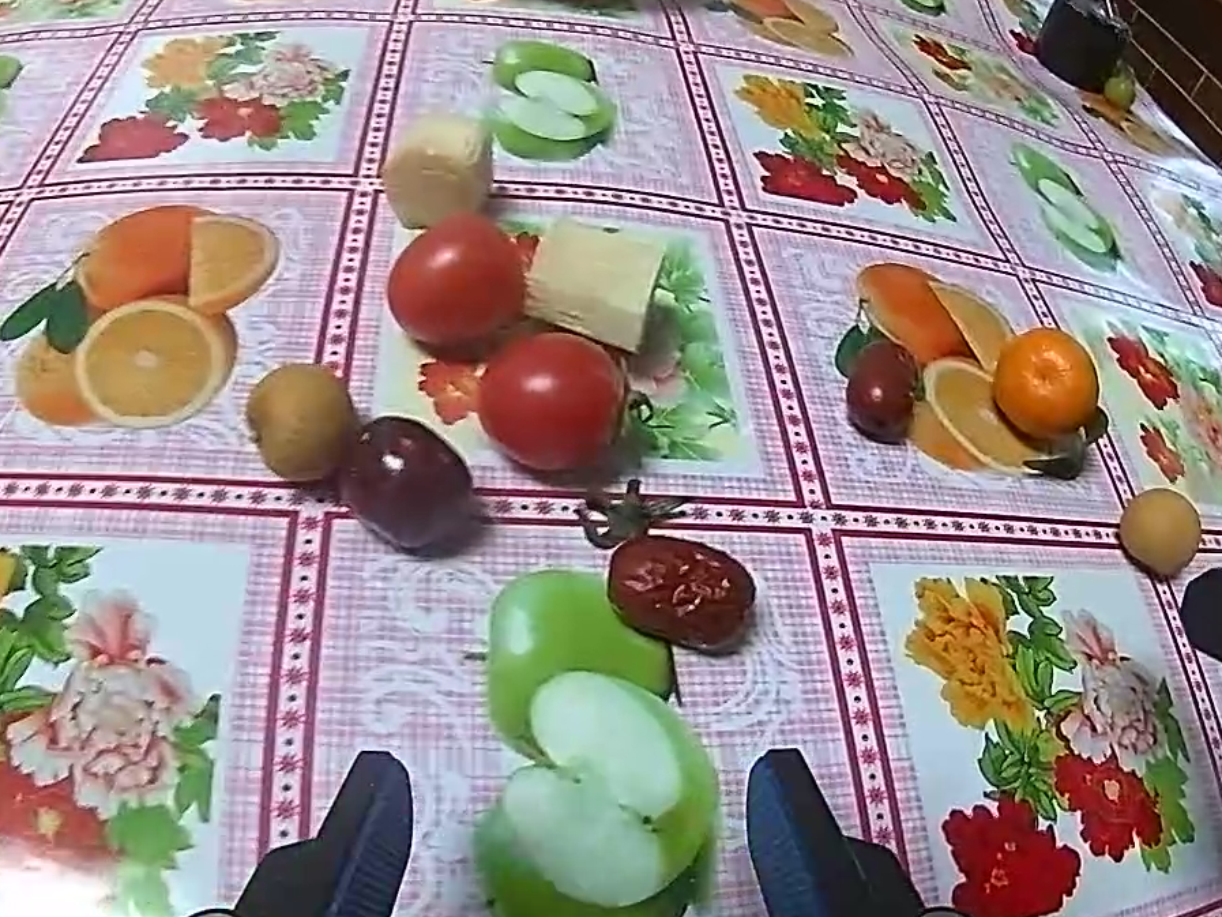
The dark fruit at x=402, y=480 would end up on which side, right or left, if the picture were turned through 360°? left
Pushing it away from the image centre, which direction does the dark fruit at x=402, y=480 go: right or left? left
